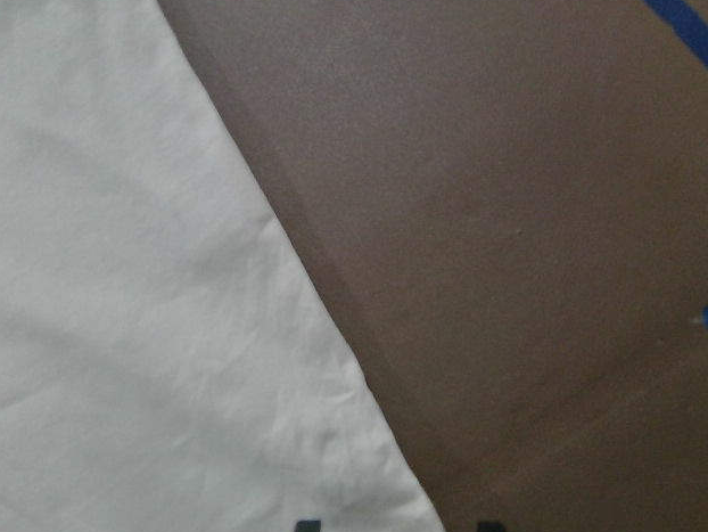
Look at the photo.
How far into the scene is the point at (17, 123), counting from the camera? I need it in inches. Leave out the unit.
8.1

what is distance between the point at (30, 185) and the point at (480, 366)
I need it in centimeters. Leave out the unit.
17.7

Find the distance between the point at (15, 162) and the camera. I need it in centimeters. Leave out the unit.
20.2

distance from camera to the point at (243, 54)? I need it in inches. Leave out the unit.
7.9

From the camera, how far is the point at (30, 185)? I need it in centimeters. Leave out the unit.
19.9

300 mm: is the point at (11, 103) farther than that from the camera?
No.

